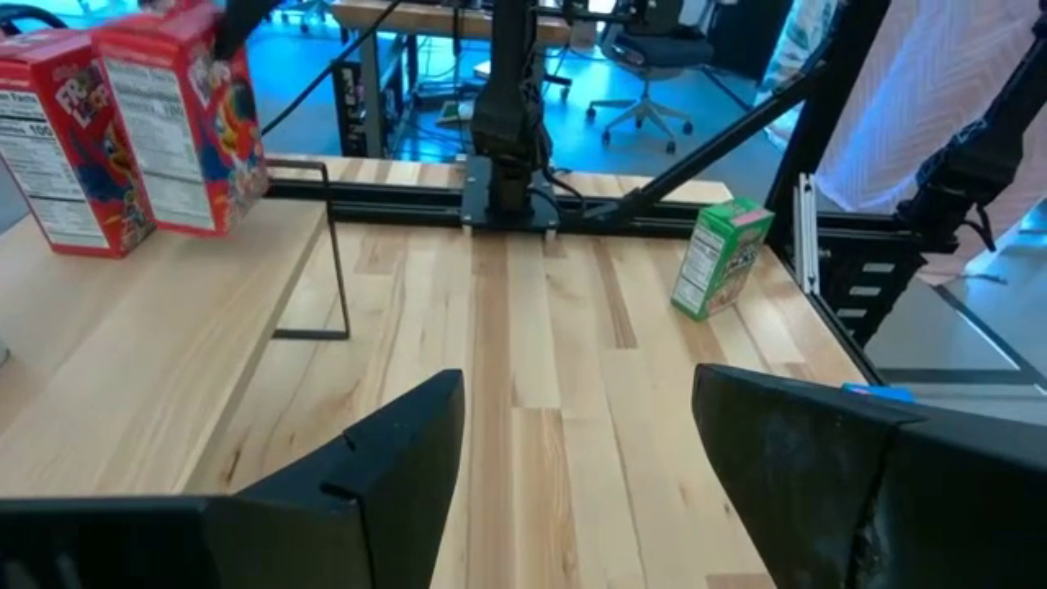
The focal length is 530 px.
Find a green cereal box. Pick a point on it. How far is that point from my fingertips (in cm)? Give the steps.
Where the fingertips would meet: at (577, 392), depth: about 11.0 cm
Green cereal box: at (732, 226), depth: about 52.4 cm
Forward = object depth - fingertip depth = 52.4 - 11.0 = 41.4 cm
Right of the fingertips: about 19.2 cm
Down from the fingertips: about -9.1 cm
Total distance = sqrt(forward^2 + right^2 + down^2) = sqrt(41.4^2 + 19.2^2 + (-9.1)^2) = 46.5 cm
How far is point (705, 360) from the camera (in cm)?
54.6
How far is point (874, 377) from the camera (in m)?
0.55
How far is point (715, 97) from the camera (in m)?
4.33
